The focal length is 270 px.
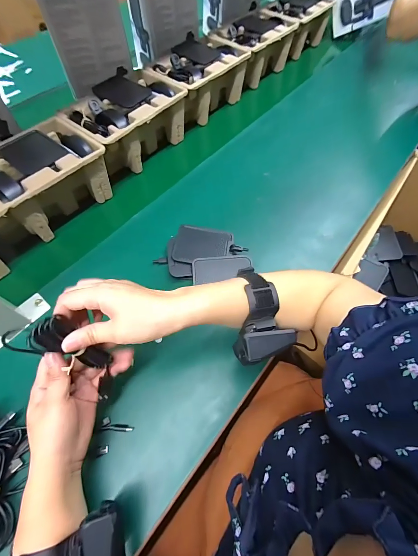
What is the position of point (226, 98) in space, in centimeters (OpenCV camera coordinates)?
(4.5, -47.4, 70.2)

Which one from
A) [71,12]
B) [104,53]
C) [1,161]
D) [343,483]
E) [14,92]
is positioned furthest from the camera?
[14,92]

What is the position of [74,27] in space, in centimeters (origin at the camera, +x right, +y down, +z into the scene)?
(-26.8, -50.2, 53.3)

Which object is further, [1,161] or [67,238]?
[67,238]

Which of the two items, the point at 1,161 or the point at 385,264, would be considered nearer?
the point at 1,161

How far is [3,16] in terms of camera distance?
1.282 metres

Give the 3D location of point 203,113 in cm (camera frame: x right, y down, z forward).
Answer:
(-1.3, -39.7, 64.3)

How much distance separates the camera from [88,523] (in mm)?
240

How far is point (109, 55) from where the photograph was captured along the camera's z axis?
596mm

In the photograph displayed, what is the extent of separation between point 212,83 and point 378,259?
56.6 centimetres

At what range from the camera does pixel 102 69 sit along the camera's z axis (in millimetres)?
605

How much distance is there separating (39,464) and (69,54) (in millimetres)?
721

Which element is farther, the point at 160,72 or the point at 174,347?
the point at 160,72

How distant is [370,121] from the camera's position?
715mm

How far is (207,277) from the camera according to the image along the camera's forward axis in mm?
431

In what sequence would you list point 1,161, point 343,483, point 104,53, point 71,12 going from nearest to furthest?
point 343,483 < point 1,161 < point 71,12 < point 104,53

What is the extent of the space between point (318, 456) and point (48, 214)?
533mm

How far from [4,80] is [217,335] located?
90.9 centimetres

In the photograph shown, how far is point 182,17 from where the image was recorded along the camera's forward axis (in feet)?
2.218

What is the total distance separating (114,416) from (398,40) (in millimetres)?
1101

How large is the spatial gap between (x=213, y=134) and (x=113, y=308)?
2.083ft

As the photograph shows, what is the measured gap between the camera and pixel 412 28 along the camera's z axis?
681mm

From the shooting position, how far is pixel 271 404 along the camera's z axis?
422 millimetres
